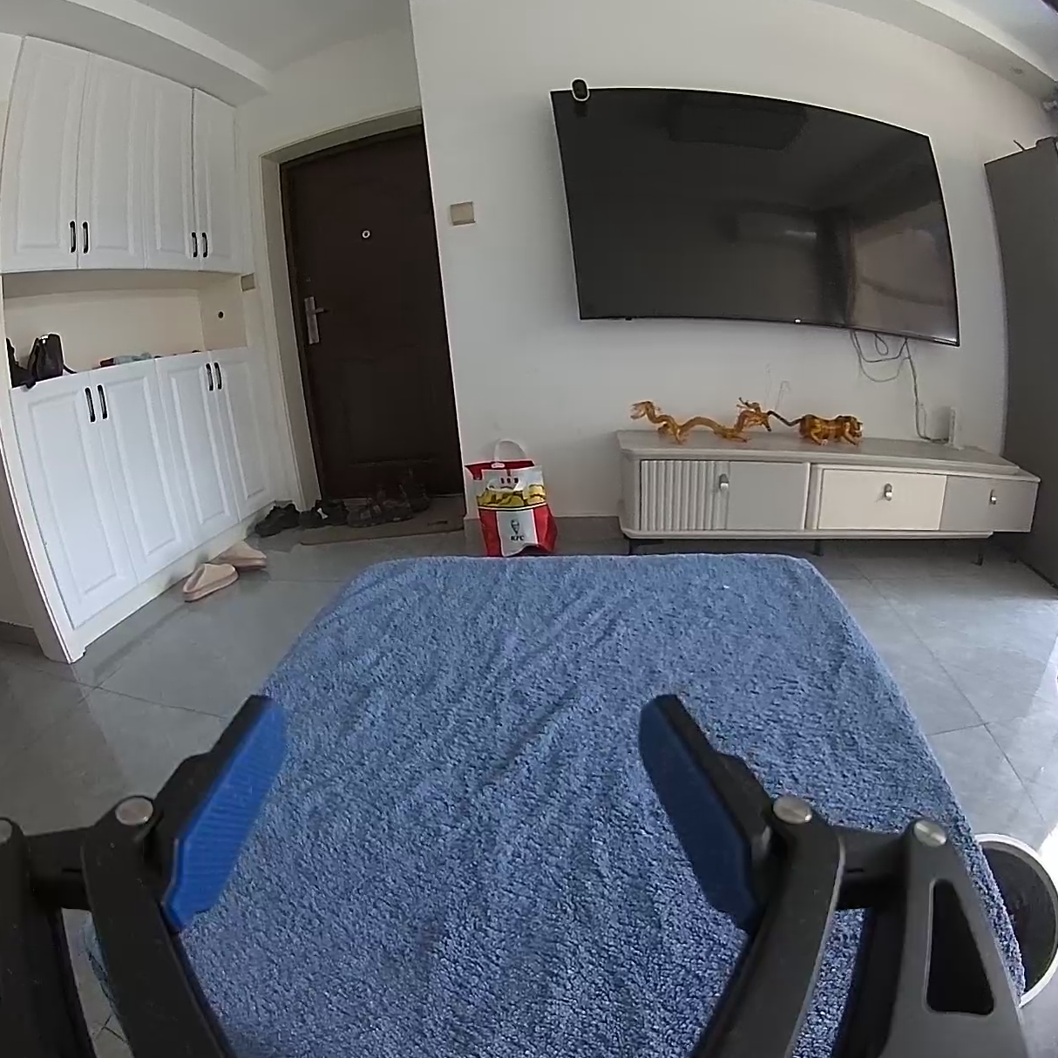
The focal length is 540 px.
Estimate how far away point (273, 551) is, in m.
2.286
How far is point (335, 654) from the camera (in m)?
0.530
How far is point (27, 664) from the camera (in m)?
1.483
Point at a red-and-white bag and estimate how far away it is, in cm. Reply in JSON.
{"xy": [512, 497], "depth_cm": 178.4}
